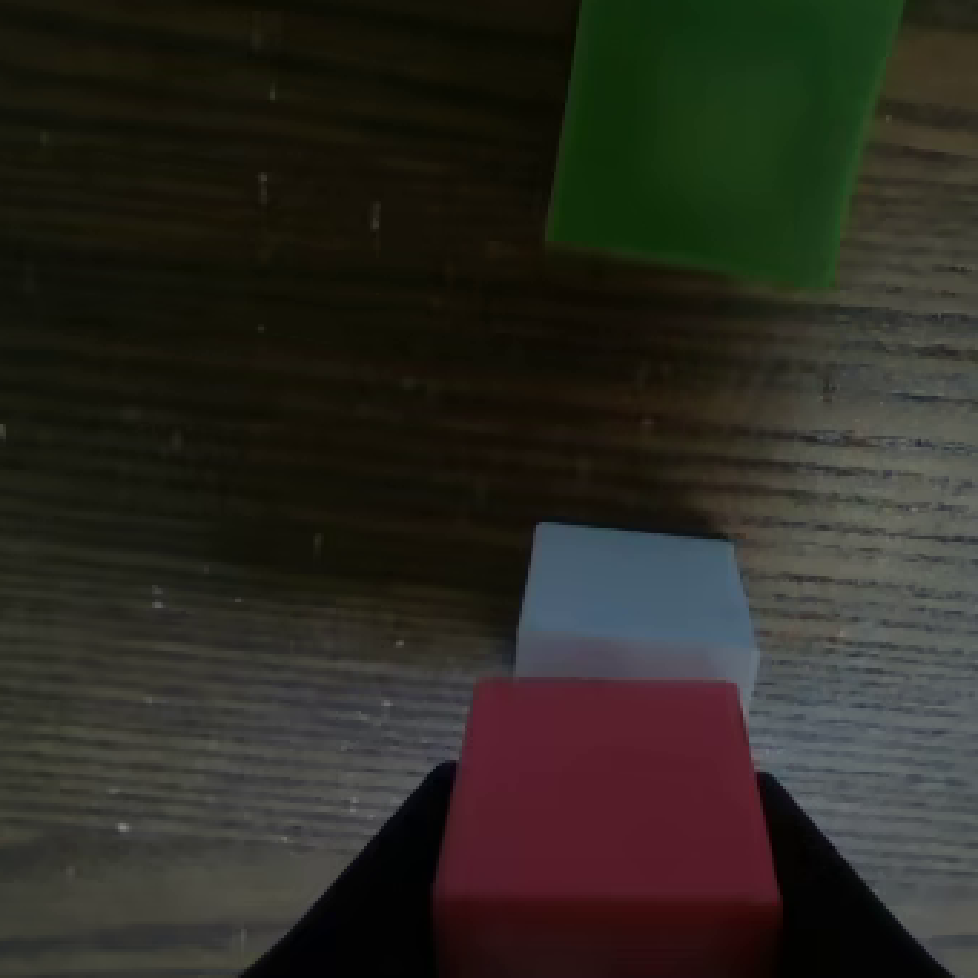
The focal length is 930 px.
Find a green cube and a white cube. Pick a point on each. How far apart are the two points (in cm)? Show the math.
Green cube: at (718, 110), depth: about 7.5 cm
White cube: at (635, 603), depth: about 10.5 cm
Offset in the image plane: about 4.4 cm
Depth offset = 10.5 - 7.5 = 3.0 cm
Straight-line distance = sqrt(offset in the image plane^2 + depth offset^2) = sqrt(4.4^2 + 3.0^2) = 5.3 cm
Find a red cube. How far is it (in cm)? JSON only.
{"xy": [609, 821], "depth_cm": 7.6}
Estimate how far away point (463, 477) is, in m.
0.12
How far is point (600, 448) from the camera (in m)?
0.12
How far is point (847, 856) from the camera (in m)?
0.14
